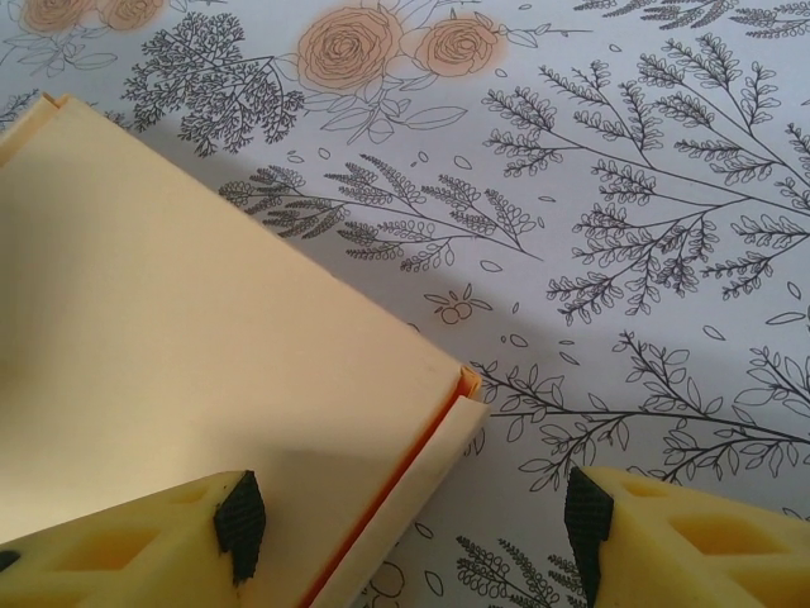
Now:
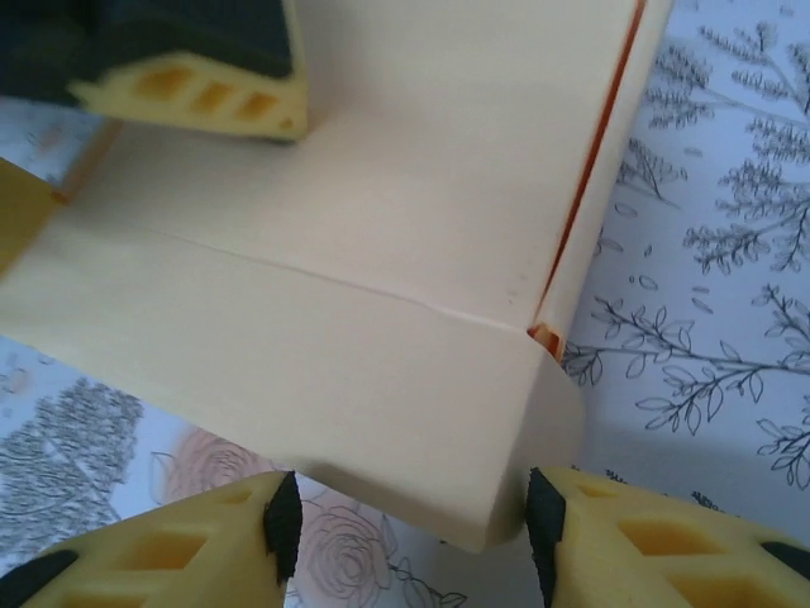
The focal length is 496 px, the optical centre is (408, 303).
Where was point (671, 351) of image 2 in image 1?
[545, 409]
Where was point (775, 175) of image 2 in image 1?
[621, 218]
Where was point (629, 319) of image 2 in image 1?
[505, 381]
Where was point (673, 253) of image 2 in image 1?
[539, 307]
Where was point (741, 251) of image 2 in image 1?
[598, 298]
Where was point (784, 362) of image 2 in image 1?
[644, 407]
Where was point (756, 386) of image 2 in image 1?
[623, 434]
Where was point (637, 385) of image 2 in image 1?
[518, 448]
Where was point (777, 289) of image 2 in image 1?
[633, 334]
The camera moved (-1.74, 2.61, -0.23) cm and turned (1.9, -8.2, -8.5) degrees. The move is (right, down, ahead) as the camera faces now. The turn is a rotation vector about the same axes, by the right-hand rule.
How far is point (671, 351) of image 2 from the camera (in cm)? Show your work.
Match in image 1: (545, 409)
Lens distortion: small
Corrected for the turn = (545, 409) rotated by (-1.9, 8.2, 8.5) degrees = (607, 458)
Shift in y = 458 − 351 = 107 px
Pixels from centre = 458 − 303 = 155 px
Depth = (focal length × move down − pixels from centre × move ahead) ÷ shift = (496 × 2.61 − 155 × (-0.23)) ÷ 107 = (1294.56 − (-35.65)) ÷ 107 = 1330.21 ÷ 107 = 12.4 cm
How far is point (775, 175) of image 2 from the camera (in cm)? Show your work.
Match in image 1: (621, 218)
Lens distortion: small
Corrected for the turn = (621, 218) rotated by (-1.9, 8.2, 8.5) degrees = (720, 269)
Shift in y = 269 − 175 = 94 px
Pixels from centre = 269 − 303 = -34 px
Depth = (focal length × move down − pixels from centre × move ahead) ÷ shift = (496 × 2.61 − (-34) × (-0.23)) ÷ 94 = (1294.56 − 7.82) ÷ 94 = 1286.74 ÷ 94 = 13.7 cm
